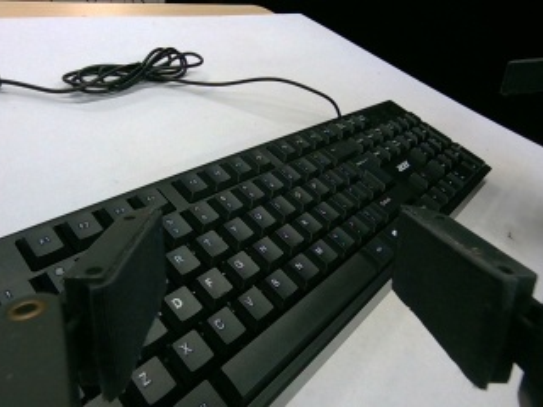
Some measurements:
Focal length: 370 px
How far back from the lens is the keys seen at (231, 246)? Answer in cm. Roughly 19.6 cm.
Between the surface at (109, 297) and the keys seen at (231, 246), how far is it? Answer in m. Roughly 0.133 m.
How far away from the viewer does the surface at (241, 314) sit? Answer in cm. Roughly 16.9 cm.
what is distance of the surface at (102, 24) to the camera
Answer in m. Roughly 0.390 m.
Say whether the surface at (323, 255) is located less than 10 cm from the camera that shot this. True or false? False.
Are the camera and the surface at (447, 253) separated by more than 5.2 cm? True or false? True.
